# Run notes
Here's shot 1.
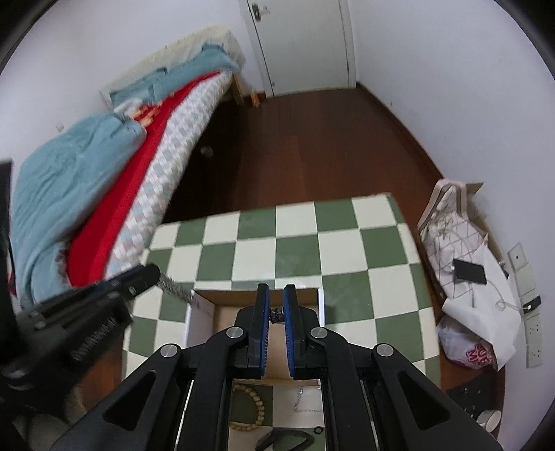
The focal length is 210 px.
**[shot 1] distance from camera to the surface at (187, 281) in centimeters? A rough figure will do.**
37

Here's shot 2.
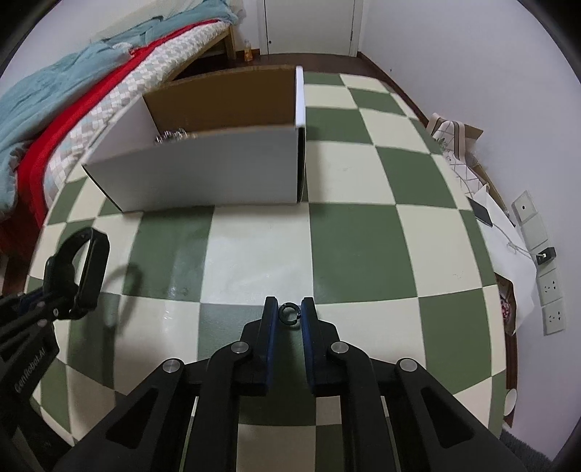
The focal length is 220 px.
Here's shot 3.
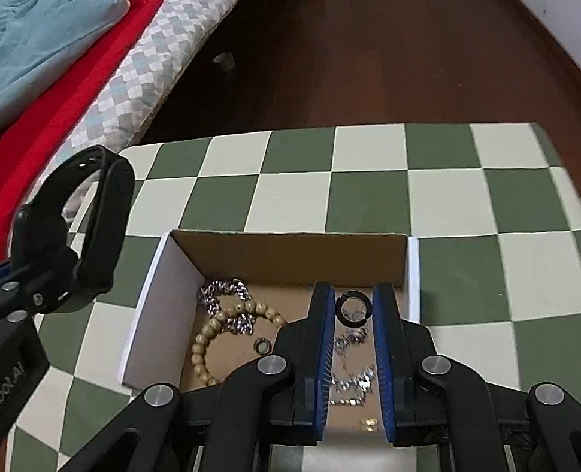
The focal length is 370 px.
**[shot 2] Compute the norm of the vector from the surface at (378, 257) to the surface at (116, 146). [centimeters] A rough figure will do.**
25

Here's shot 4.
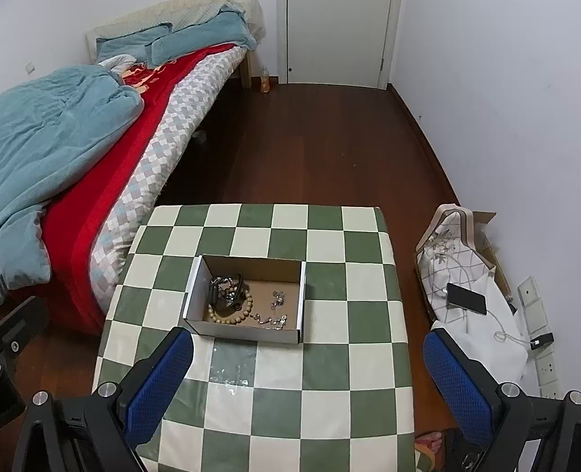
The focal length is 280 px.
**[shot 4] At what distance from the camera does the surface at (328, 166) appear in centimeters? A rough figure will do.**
141

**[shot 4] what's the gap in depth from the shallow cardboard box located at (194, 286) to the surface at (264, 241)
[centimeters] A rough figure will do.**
13

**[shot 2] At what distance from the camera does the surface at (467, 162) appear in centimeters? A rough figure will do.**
57

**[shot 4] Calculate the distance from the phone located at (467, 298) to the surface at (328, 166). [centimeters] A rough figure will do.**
96

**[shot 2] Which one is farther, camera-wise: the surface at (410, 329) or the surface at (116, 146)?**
surface at (116, 146)

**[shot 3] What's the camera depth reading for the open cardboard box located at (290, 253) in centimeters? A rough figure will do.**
26

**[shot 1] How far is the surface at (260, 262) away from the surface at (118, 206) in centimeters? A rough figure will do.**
47

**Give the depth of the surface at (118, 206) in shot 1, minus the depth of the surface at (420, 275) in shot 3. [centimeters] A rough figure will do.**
22

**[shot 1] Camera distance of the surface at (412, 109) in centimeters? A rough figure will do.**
93

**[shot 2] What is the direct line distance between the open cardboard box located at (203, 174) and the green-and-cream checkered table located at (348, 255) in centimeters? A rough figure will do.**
12

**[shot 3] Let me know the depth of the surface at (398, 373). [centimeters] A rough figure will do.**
7

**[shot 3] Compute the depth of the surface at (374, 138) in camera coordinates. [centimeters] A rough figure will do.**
38

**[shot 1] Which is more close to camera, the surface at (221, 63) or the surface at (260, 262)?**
surface at (260, 262)

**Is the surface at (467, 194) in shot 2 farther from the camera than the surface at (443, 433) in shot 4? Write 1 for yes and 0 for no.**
0

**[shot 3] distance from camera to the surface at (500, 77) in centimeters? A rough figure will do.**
106

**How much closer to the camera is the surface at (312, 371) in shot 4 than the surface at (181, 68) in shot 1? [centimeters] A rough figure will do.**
87

